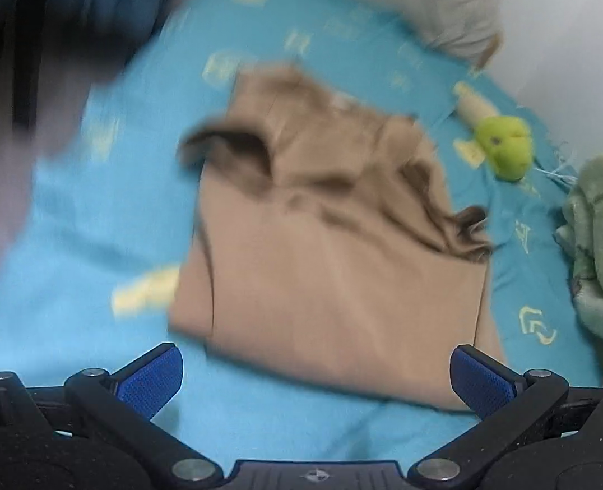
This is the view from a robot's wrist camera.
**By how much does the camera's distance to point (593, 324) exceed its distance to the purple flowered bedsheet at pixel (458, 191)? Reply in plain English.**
I can't answer that: there isn't a purple flowered bedsheet in the photo.

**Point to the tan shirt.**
(336, 244)

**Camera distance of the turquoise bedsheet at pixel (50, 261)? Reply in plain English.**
About 233 millimeters.

